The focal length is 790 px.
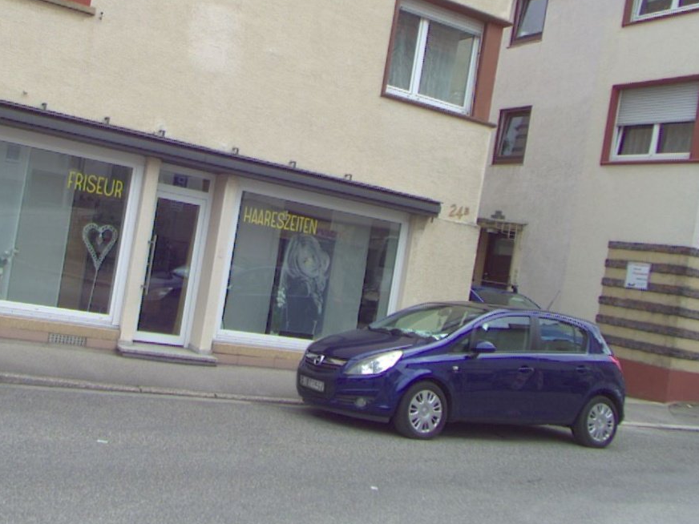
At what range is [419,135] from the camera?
12578 mm

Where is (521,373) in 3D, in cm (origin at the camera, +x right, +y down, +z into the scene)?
(177, 115, 900)

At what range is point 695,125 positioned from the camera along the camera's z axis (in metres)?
16.8

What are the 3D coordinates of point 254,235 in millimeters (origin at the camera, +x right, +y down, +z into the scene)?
(-1405, -366, 11599)

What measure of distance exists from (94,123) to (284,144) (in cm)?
282

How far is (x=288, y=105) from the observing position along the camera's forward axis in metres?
11.3

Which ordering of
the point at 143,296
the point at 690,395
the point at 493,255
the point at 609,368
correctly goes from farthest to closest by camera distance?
1. the point at 493,255
2. the point at 690,395
3. the point at 143,296
4. the point at 609,368

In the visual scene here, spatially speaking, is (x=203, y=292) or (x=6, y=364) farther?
(x=203, y=292)

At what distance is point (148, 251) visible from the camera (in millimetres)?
10600

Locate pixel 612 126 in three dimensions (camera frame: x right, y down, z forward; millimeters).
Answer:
(5438, -2776, 18159)

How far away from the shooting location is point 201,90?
10.5 m

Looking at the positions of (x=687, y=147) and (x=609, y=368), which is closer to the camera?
(x=609, y=368)

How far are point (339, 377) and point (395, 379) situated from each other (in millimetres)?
572

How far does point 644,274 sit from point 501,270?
410 cm

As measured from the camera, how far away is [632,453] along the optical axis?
9.92 metres

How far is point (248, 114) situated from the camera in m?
10.9

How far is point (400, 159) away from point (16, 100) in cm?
585

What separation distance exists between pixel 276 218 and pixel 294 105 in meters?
1.62

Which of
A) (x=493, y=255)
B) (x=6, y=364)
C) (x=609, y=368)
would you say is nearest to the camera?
(x=6, y=364)

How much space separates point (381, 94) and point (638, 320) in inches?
310

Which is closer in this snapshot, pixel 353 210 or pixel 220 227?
pixel 220 227

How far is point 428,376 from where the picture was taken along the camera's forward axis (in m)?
8.32

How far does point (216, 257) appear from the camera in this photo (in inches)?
427
